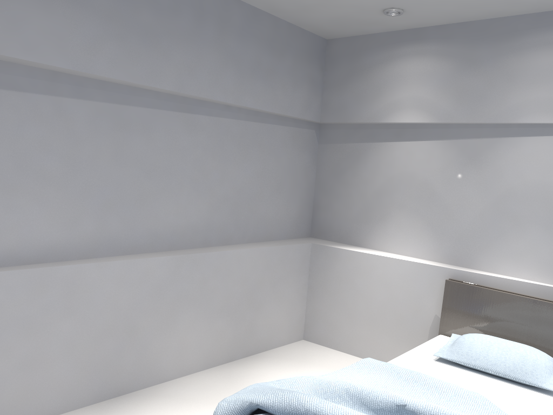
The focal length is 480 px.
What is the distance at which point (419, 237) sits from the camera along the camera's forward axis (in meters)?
3.93

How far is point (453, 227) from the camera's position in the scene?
147 inches

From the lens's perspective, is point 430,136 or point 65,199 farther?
point 430,136

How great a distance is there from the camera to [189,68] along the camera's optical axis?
127 inches

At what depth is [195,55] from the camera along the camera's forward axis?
10.7 feet

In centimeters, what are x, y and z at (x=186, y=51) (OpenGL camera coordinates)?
(-60, 104, -319)

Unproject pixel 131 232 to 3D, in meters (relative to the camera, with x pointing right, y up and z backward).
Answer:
(-0.96, -0.17, -3.19)

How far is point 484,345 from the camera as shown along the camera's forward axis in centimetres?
296

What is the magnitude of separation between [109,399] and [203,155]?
5.79 ft

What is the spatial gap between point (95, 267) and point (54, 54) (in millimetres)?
1231

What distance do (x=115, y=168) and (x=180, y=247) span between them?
77 centimetres

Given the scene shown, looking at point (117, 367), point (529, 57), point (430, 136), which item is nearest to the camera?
point (117, 367)

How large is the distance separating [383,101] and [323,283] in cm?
165

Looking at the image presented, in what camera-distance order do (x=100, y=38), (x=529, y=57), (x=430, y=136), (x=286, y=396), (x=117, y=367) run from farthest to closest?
(x=430, y=136) → (x=529, y=57) → (x=117, y=367) → (x=100, y=38) → (x=286, y=396)

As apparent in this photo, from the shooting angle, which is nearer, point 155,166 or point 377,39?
point 155,166

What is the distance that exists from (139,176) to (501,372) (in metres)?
2.54

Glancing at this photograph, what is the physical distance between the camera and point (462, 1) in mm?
3189

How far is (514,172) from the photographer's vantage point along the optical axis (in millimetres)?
3449

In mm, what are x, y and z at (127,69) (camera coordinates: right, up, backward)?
(-895, 827, -2871)

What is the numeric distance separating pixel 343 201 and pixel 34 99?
270 cm

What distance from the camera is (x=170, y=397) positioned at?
124 inches

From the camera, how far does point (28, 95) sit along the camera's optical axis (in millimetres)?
2611

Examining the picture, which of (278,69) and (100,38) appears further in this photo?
(278,69)
